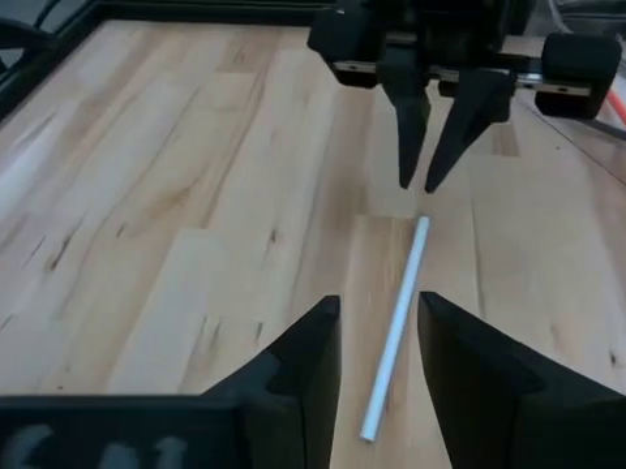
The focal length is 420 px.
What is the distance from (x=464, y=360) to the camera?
73 millimetres

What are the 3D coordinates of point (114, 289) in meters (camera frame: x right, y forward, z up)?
(-0.137, 0.298, -0.038)

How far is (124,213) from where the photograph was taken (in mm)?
344

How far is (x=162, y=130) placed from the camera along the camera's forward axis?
1.342ft

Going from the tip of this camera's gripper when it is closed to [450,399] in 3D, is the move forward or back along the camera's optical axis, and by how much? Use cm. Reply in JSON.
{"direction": "back", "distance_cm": 2.8}

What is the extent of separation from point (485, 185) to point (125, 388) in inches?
11.58

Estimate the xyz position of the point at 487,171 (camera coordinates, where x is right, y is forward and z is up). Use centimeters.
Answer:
(14.6, 34.6, 5.3)

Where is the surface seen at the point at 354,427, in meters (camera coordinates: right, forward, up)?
(0.023, 0.229, -0.106)

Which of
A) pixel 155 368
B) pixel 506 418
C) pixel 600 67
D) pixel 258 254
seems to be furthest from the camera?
pixel 258 254

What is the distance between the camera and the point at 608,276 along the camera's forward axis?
0.275 m

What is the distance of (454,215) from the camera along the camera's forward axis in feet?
1.043

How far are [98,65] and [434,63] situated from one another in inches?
15.66

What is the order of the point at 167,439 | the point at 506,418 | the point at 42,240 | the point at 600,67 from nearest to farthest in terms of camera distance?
the point at 167,439
the point at 506,418
the point at 600,67
the point at 42,240

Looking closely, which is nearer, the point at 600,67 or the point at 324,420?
the point at 324,420

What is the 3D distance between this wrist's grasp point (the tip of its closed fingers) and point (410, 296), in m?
0.176

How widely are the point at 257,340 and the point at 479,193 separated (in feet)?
0.673

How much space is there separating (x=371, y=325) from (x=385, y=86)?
0.157m

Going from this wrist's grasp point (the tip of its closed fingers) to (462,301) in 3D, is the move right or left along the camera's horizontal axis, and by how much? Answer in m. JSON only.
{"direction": "right", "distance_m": 0.082}

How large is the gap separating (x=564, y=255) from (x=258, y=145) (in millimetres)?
265

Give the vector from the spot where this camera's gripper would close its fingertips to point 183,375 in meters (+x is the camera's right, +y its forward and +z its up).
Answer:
(-0.094, 0.147, -0.065)

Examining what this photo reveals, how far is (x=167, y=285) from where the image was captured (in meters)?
0.297

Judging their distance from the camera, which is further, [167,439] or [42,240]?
[42,240]

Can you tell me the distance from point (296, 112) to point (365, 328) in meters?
0.236

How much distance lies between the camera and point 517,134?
0.372 m

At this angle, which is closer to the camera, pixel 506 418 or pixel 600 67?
pixel 506 418

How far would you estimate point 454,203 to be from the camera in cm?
32.6

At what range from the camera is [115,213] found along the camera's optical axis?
344 mm
